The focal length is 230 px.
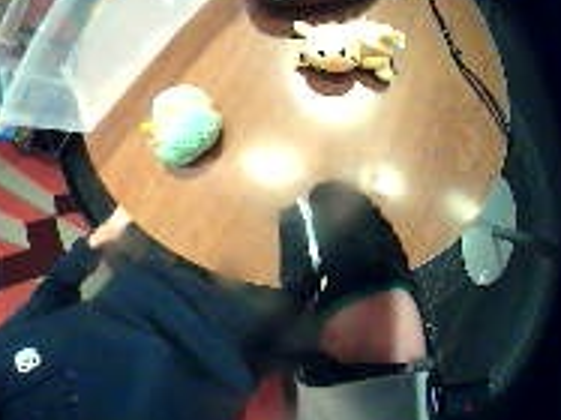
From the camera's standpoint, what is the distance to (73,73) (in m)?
0.178

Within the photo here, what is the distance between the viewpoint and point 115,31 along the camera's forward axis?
0.600 feet

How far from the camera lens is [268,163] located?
0.269 metres

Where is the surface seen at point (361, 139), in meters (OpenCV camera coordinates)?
(0.089, -0.071, 0.254)

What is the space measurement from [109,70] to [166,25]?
0.102 m

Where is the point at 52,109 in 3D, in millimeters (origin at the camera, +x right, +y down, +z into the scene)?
(-287, -144, 190)

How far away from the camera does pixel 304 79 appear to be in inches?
10.06

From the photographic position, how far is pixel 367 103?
250mm

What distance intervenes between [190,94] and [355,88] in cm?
18.1

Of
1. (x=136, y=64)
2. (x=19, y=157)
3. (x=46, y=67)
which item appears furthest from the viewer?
(x=19, y=157)

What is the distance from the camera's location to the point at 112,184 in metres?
0.301

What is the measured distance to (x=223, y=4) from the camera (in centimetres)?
25.4

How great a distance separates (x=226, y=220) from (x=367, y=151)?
0.175 meters

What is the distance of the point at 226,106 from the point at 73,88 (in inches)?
8.21

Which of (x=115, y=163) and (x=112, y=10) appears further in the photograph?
(x=115, y=163)

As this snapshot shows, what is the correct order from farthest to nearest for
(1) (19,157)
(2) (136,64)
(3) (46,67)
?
(1) (19,157)
(2) (136,64)
(3) (46,67)

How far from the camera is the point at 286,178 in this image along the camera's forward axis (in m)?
0.268

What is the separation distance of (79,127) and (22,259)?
1301 millimetres

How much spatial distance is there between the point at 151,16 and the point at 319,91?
0.225 meters

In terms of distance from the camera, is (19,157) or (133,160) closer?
(133,160)

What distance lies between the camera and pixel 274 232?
274 mm

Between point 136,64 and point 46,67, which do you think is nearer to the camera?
point 46,67

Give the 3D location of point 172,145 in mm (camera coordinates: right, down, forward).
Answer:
(-110, -71, 225)
